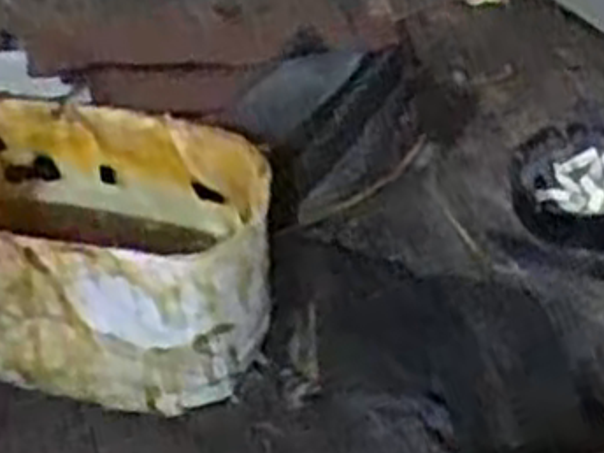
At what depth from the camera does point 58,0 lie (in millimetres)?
1125

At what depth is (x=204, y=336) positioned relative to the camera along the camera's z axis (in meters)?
0.665

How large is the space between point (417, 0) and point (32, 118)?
38.3 centimetres

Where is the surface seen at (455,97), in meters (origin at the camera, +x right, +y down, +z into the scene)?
(0.112, -0.095, 0.917)

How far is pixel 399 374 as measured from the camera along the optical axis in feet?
2.312

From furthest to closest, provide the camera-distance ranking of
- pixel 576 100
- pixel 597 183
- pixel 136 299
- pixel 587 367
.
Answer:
pixel 576 100, pixel 597 183, pixel 587 367, pixel 136 299

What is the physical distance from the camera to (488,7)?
39.45 inches

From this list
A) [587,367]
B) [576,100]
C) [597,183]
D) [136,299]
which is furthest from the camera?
[576,100]

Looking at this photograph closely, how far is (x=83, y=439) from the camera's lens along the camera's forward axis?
70.4 cm

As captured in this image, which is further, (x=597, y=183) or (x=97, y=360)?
(x=597, y=183)

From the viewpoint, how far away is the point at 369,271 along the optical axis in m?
0.757

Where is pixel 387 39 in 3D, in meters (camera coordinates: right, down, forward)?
(0.065, -0.143, 0.959)

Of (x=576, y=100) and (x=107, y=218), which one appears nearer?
(x=107, y=218)

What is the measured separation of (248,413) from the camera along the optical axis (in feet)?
2.303

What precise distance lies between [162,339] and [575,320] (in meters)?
0.244

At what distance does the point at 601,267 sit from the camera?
0.777m

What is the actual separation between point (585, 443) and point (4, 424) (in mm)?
313

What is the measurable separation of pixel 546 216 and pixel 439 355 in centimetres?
14.0

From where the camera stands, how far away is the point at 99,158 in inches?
29.13

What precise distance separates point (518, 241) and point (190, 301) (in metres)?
0.246

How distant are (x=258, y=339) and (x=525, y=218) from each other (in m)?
0.207

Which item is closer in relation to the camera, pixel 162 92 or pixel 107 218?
pixel 107 218

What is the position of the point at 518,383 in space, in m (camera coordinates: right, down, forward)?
(0.122, 0.089, 0.706)
